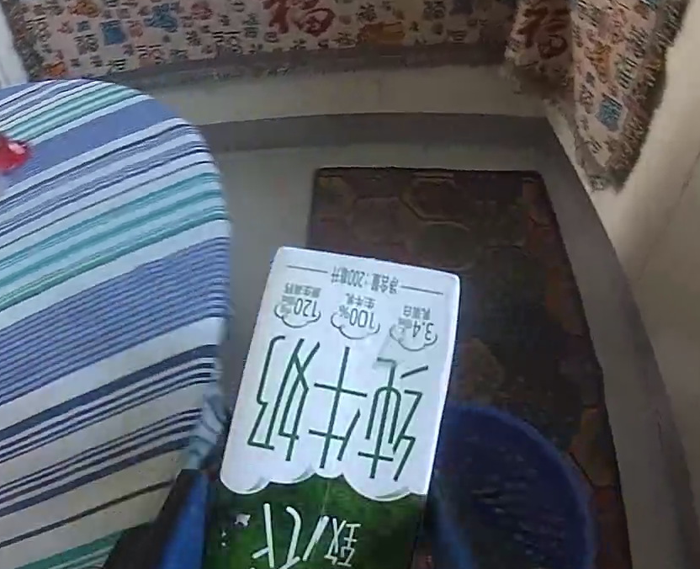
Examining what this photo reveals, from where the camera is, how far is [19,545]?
0.544ft

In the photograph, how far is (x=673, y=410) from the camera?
54.5cm

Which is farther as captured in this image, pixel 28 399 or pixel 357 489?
pixel 28 399

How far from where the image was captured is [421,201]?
36.68 inches

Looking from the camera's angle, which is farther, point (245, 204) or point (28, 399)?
point (245, 204)

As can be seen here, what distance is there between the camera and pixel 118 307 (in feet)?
0.809

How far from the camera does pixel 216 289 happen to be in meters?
0.255

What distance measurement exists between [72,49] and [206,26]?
256 mm

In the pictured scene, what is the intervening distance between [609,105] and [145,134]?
23.40 inches

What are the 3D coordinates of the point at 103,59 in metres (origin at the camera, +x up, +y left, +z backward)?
(0.422, 0.436, -0.801)

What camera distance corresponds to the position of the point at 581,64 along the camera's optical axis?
2.149 ft

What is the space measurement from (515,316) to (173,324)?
24.84 inches

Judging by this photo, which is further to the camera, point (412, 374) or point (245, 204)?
point (245, 204)

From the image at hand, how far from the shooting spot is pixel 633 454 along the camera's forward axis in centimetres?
62.3

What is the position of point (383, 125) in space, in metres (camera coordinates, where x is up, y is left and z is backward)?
(0.310, -0.067, -0.975)

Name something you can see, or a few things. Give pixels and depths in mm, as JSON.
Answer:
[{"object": "blue bin", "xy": [525, 484], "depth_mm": 412}]

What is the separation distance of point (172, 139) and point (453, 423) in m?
0.333

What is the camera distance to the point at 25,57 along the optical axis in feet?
2.511
